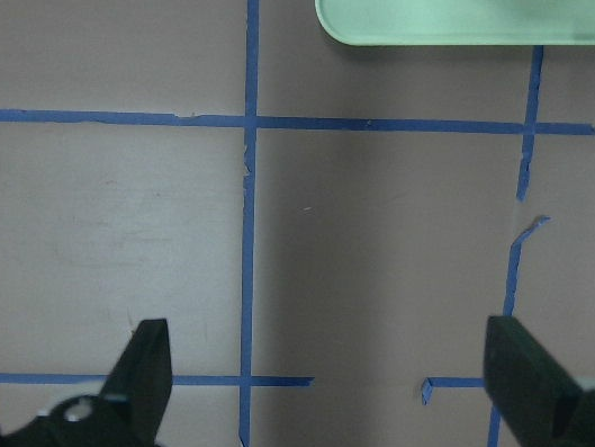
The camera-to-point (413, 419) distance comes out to 20in.
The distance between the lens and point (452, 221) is 18in.
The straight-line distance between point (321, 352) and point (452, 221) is 7in.
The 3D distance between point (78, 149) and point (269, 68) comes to 7in.
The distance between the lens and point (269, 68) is 17in.
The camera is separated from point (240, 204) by 18in.
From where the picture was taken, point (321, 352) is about 19in away.
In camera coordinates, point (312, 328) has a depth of 19in.
